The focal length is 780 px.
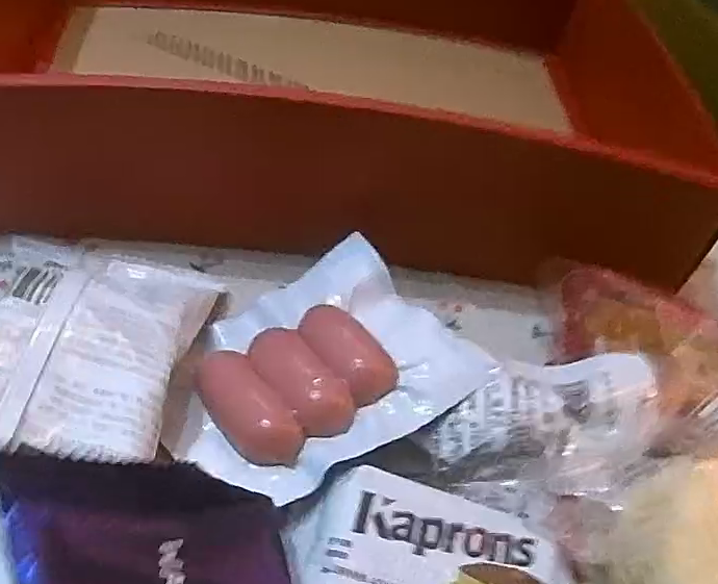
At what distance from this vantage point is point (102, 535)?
125 millimetres

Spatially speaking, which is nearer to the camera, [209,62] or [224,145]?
[224,145]

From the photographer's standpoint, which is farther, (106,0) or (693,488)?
(106,0)

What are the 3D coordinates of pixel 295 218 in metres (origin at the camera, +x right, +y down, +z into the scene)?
(-0.021, -0.025, 0.264)

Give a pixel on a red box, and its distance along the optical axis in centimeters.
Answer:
(276, 170), 24.7 centimeters

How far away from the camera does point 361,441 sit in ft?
0.72

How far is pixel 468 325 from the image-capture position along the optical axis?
0.901 feet

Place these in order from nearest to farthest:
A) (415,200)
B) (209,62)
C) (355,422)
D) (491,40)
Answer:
(355,422) → (415,200) → (209,62) → (491,40)

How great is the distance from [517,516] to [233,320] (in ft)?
0.35

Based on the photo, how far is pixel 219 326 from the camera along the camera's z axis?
0.25 meters

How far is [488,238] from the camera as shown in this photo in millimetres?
274

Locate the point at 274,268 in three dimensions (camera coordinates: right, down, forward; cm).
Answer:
(-2.9, -0.8, 27.1)

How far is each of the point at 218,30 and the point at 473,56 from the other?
131mm

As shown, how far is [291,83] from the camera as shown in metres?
0.35

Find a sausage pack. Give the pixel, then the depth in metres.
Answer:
(297, 383), 0.223 metres

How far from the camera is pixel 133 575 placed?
121 millimetres

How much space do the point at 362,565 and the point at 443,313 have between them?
0.11m

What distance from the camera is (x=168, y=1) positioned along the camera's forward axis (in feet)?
1.24

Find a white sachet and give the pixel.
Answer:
[57, 378]

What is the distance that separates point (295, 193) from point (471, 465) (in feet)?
0.34
